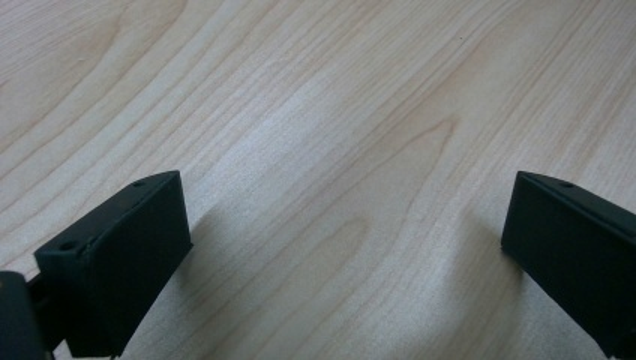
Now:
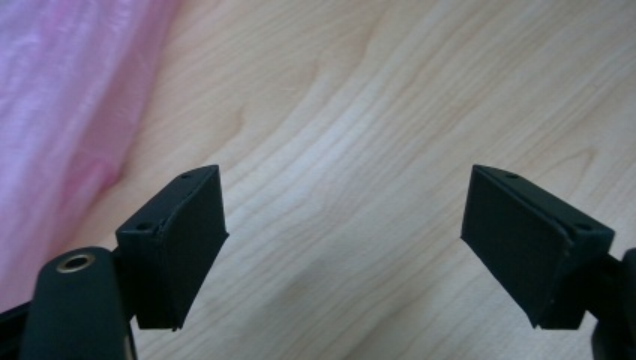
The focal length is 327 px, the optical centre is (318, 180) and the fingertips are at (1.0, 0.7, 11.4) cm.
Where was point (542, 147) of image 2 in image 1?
[396, 119]
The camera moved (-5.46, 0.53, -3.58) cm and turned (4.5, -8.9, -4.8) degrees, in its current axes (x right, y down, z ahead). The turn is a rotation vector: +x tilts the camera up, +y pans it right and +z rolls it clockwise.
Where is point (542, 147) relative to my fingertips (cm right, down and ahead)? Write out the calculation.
Same point in image 1: (396, 119)
Lens distortion: small
Corrected for the turn = (396, 119) rotated by (-4.5, 8.9, 4.8) degrees = (455, 152)
Parallax in x = 455 − 542 = -87 px
Pixels from centre = 455 − 318 = 137 px
Depth = (focal length × move right − pixels from centre × move ahead) ÷ parallax = (327 × (-5.46) − 137 × (-3.58)) ÷ (-87) = (-1785.42 − (-490.46)) ÷ (-87) = -1294.96 ÷ (-87) = 14.9 cm
Right of the camera = (x − centre x) × depth ÷ focal length = (542 − 318) × 14.9 ÷ 327 = 10.2 cm
Down from the camera = (y − centre y) × depth ÷ focal length = (147 − 180) × 14.9 ÷ 327 = -1.5 cm
From the fingertips = (right, down, depth) − fingertips = (10.2, -1.5, 14.9) − (1.0, 0.7, 11.4) = (9.2, -2.2, 3.5) cm
Between the fingers? no
